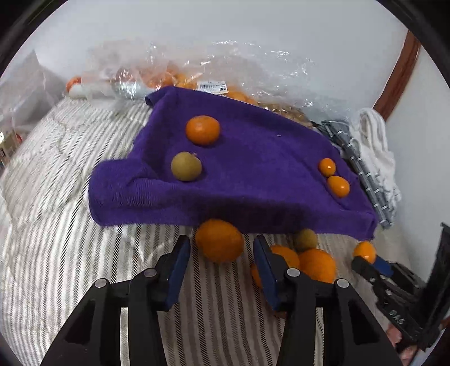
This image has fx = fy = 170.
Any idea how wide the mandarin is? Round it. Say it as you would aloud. four centimetres
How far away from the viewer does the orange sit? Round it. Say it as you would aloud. twelve centimetres
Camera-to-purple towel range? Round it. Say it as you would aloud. twenty centimetres
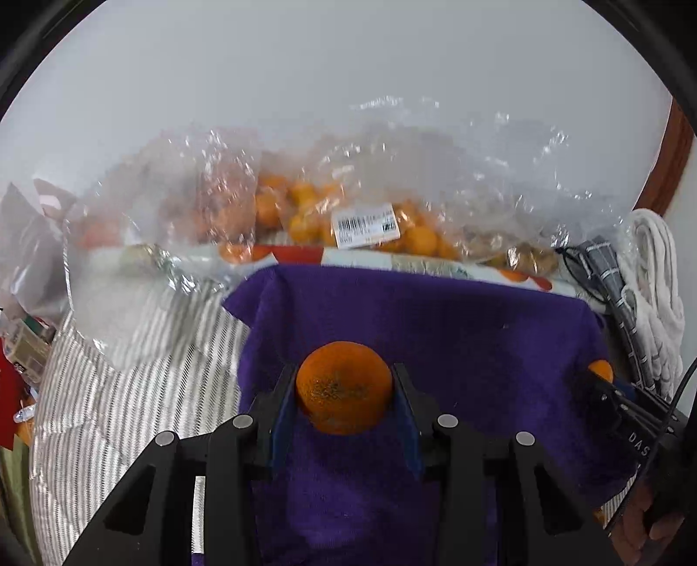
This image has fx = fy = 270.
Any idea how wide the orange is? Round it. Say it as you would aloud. four centimetres
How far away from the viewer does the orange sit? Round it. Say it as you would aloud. nine centimetres
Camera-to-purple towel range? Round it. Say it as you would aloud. twenty centimetres
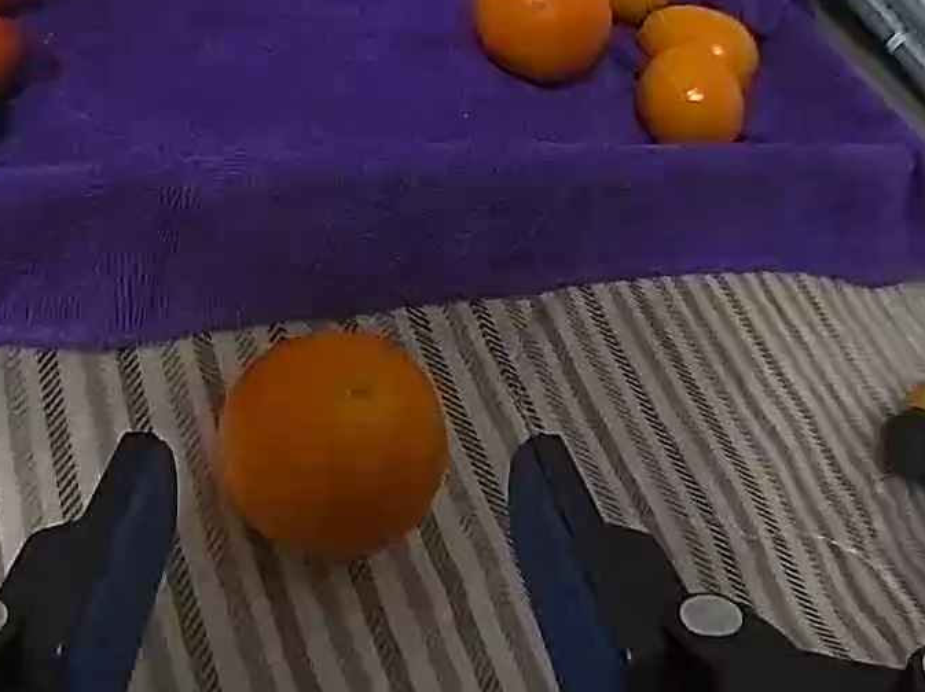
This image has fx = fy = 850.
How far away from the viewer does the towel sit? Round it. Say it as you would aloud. fifteen centimetres
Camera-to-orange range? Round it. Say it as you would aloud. thirteen centimetres
